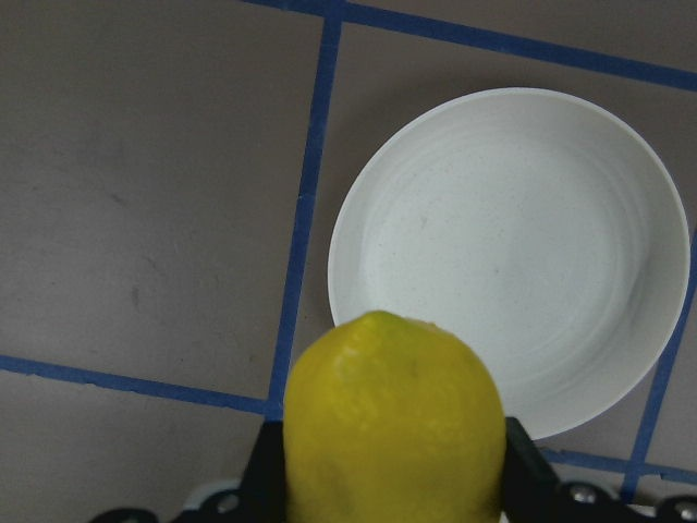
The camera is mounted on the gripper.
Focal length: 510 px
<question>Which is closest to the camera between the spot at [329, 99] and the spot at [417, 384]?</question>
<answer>The spot at [417, 384]</answer>
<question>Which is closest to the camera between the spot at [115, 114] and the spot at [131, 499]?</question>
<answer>The spot at [115, 114]</answer>
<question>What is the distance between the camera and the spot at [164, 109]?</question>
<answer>28.6 cm</answer>
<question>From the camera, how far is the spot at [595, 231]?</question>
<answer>29.6 cm</answer>
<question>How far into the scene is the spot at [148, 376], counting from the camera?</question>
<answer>31.8 cm</answer>
